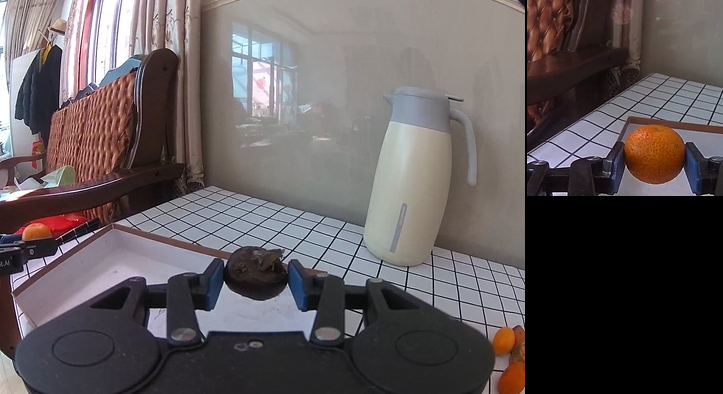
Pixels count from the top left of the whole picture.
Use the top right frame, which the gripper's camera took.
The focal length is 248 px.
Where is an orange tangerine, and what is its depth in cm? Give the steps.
Position in the image: (654, 154)
Edge pixels: (624, 153), (685, 156)
Apparent size = √((685 - 624)² + (156 - 153)²) = 61 px
Actual size ≈ 3.3 cm
Distance = focal length × actual size / apparent size = 248 × 3.3 / 61 = 13.4 cm
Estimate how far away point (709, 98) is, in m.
0.539
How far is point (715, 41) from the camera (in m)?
0.618
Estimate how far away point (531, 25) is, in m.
0.549
